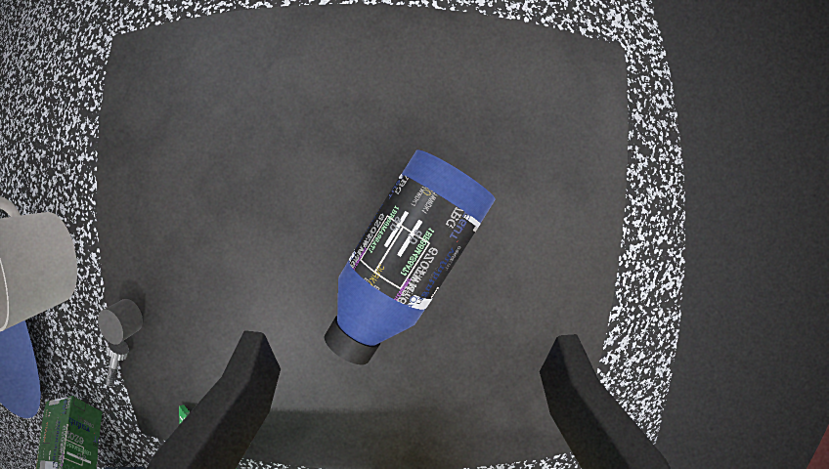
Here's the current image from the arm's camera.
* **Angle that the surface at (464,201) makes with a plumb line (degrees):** 74
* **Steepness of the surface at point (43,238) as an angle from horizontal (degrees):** 89
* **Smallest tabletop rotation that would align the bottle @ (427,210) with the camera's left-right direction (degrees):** 58
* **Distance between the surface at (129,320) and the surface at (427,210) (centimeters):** 22.3
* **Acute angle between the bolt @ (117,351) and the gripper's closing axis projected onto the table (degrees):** 57
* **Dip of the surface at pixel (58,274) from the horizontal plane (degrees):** 89
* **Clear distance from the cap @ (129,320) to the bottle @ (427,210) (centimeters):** 15.1
